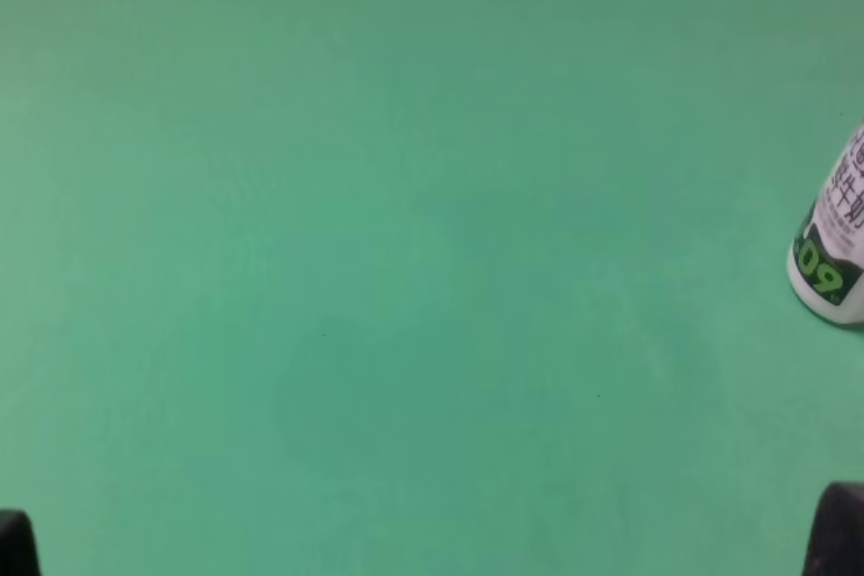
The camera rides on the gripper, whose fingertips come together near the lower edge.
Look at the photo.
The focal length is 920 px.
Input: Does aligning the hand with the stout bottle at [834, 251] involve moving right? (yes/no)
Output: yes
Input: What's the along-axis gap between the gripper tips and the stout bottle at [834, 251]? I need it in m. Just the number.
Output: 0.255
